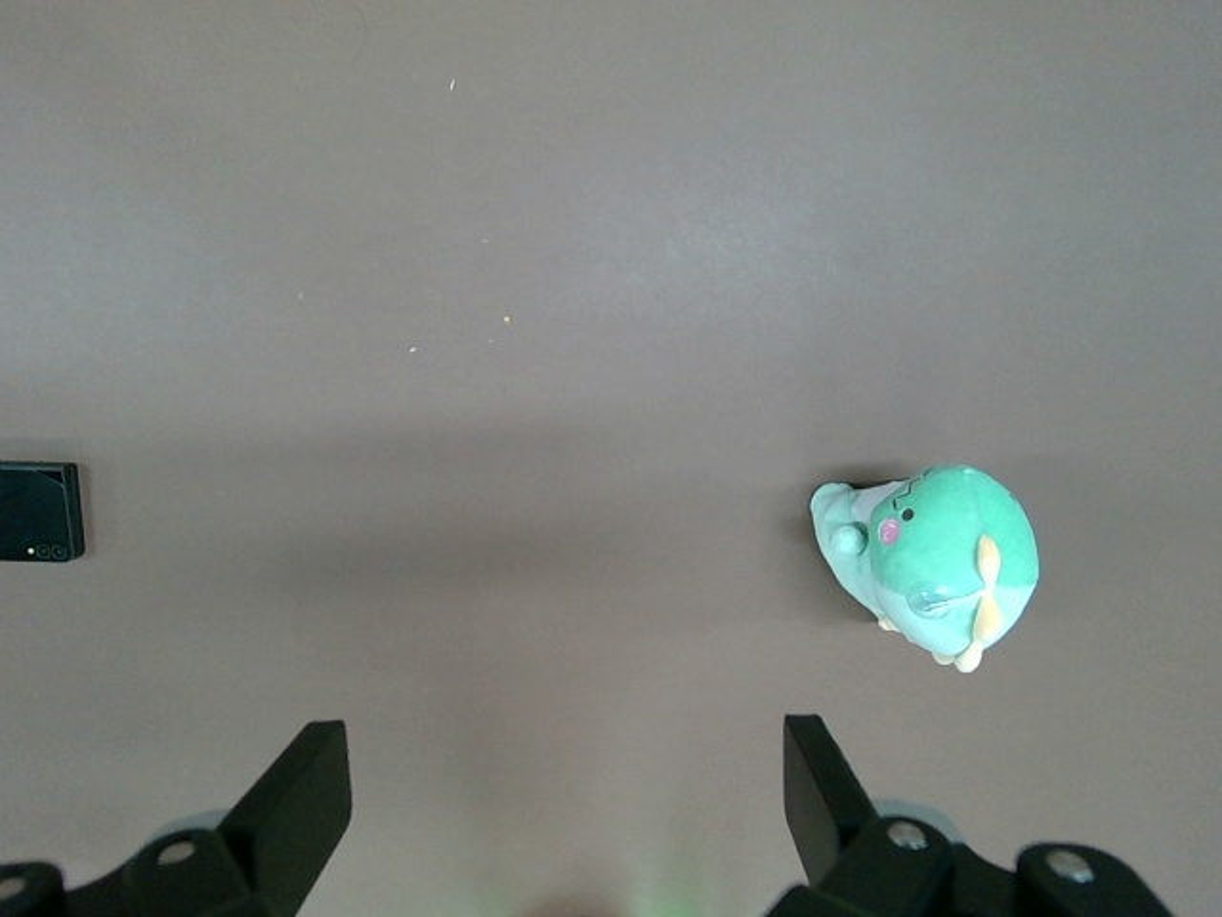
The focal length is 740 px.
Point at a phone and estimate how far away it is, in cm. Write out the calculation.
Pixel: (39, 511)
Edges: (42, 463), (42, 562)
Apparent span = 562 - 463 = 99 px
True span ≈ 8.5 cm
Depth = focal length · true span / apparent span = 740 · 8.5 / 99 = 63.5 cm
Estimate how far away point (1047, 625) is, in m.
0.646
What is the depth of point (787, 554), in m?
0.633
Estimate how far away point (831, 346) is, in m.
0.602
